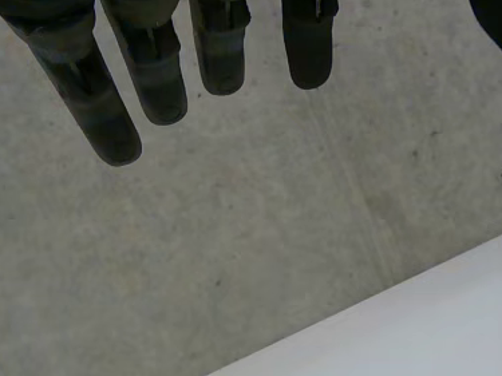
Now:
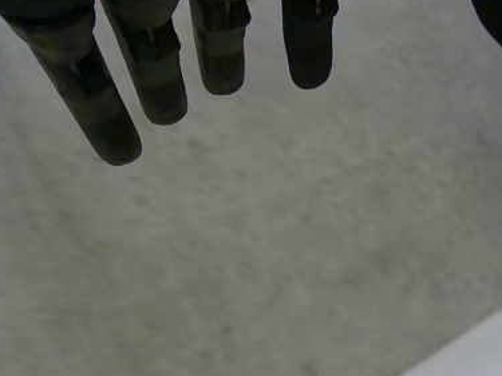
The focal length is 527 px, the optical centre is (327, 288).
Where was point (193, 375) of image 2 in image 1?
[403, 170]
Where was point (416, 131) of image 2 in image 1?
out of view
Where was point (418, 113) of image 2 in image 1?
out of view
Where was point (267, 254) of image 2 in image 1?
[475, 63]
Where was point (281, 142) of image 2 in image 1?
out of view
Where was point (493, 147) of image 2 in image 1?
out of view
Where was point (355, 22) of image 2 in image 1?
out of view
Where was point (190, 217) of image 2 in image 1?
[409, 22]
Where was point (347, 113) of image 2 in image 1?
out of view
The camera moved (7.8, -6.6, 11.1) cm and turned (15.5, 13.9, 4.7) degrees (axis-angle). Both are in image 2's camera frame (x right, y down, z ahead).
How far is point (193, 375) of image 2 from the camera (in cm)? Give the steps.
Match in image 1: (403, 170)
Lens distortion: small
Without the rotation = (403, 170) rotated by (-15.5, -13.9, -4.7) degrees = (270, 315)
Disparity in x = 270 - 193 = 77 px
Pixels from centre = 270 - 327 = -57 px
Depth = (focal length * move right - pixels from centre * move ahead) / disparity = (527 * 7.8 - (-57) * 11.1) / 77 = (4110.6 - (-632.7)) / 77 = 4743.3 / 77 = 61.6 cm
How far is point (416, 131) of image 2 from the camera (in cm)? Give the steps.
Match in image 1: out of view, so can't triangulate
Depth: about 85.2 cm
